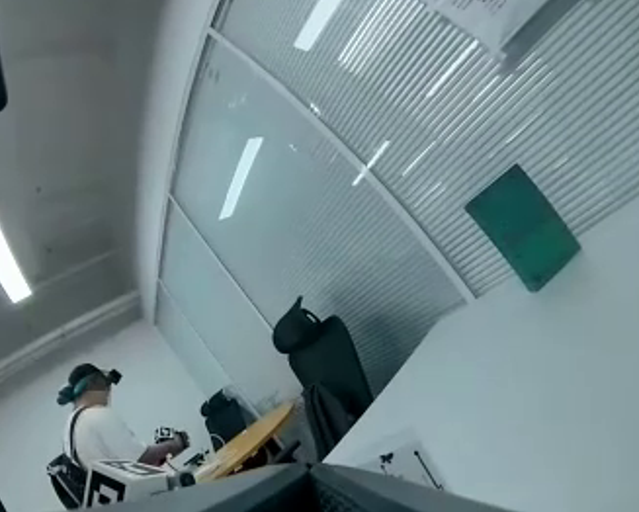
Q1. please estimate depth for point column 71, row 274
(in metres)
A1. 2.995 metres.

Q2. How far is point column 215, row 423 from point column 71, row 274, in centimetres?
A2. 254.8 centimetres.

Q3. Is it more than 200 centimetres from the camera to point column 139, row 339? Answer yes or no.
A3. Yes.

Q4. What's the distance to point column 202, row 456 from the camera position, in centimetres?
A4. 290.9 centimetres.

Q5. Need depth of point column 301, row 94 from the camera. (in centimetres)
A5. 113.7 centimetres.

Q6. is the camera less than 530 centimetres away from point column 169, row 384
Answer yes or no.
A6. Yes.

